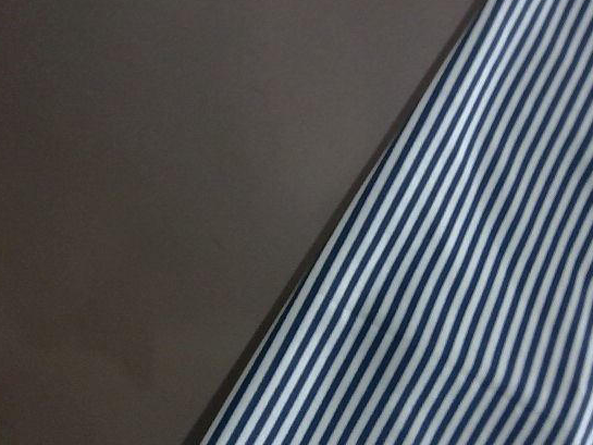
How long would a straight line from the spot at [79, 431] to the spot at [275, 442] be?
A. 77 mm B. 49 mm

A

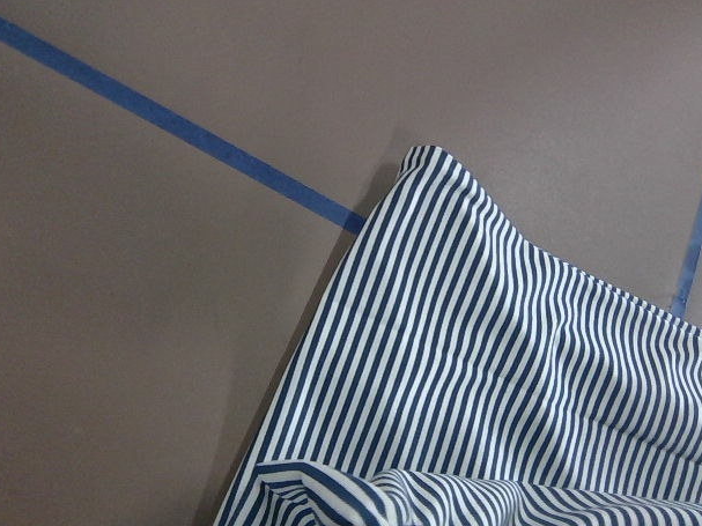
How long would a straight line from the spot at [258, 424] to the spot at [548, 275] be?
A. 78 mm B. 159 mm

B

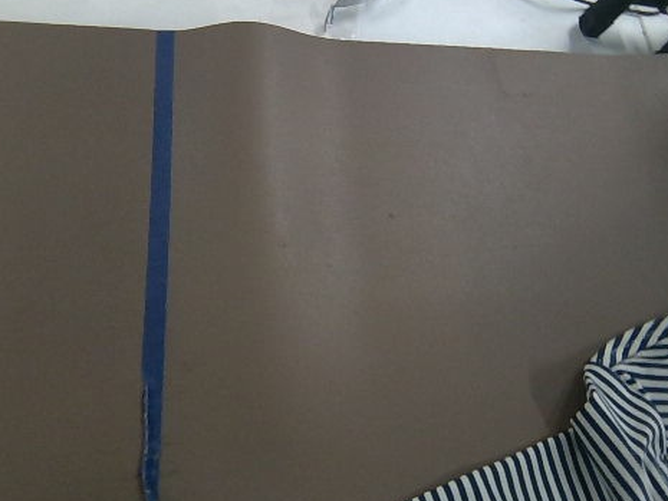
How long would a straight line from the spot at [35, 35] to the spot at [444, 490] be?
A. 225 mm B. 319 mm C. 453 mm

B

